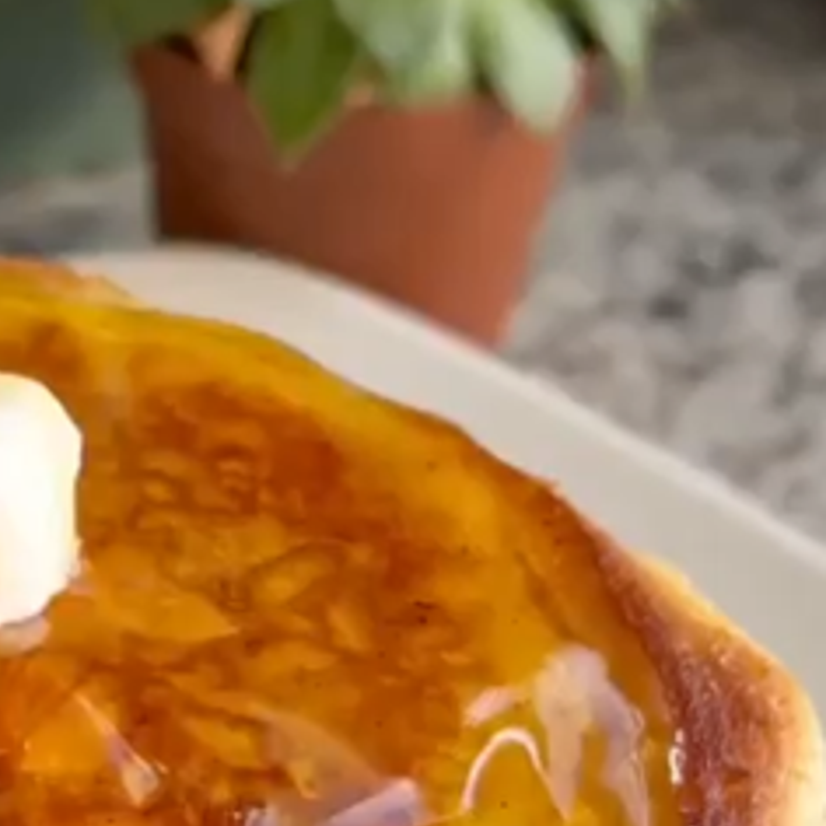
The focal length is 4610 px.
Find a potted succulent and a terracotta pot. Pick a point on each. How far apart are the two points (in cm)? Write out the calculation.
Potted succulent: pixel (383, 22), depth ≈ 50.2 cm
Terracotta pot: pixel (355, 187), depth ≈ 52.0 cm
Gap in the image plane ≈ 1.6 cm
Depth gap = 52.0 − 50.2 = 1.8 cm
Straight-line distance = √(gap in the image plane² + depth gap²) = √(1.6² + 1.8²) = 2.4 cm
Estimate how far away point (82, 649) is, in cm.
37.8
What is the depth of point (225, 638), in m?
0.381
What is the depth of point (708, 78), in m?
0.622
